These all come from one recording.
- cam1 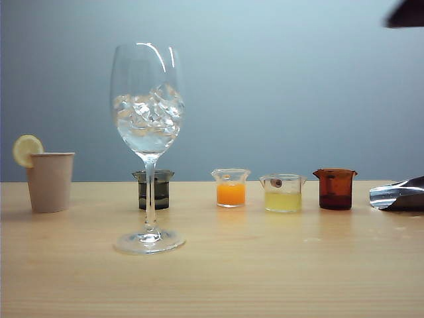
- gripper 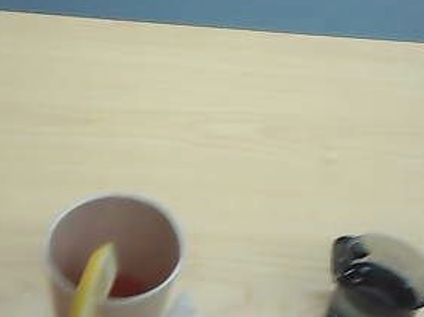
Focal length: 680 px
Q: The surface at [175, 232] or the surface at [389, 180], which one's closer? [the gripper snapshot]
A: The surface at [175, 232].
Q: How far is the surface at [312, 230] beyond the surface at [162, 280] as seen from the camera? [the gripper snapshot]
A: About 138 millimeters.
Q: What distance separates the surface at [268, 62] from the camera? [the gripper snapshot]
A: About 717 millimeters.
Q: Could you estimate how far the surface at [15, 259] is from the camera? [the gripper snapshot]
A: About 463 millimeters.
